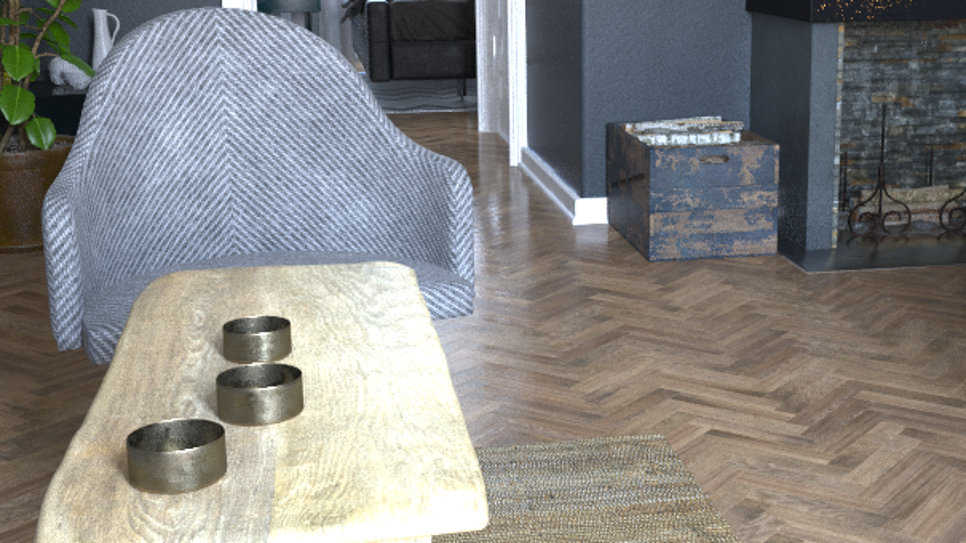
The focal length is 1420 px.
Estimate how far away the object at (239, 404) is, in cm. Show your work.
Edges: (289, 321), (142, 490)
True span ~ 19.0 cm
Apparent span = sqrt((289 - 142)**2 + (490 - 321)**2) = 224 px
Depth = focal length * true span / apparent span = 1420 * 19.0 / 224 = 120.4 cm
